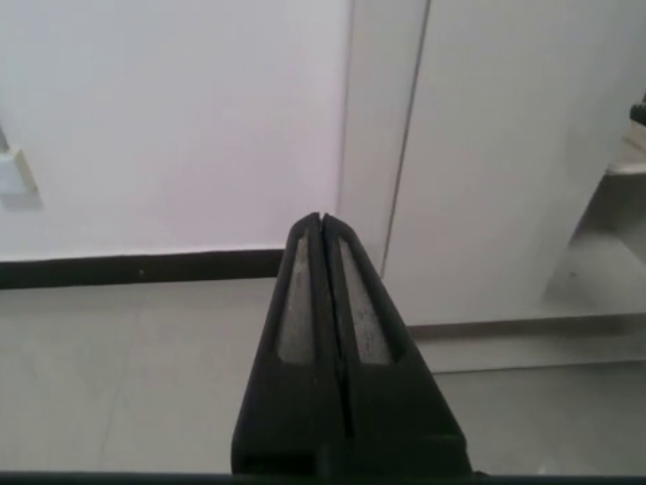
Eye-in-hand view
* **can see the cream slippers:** no
* **distance between point (x=47, y=287) and the cabinet at (x=517, y=148):** 74.7 cm
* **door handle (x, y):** can't see any door handle
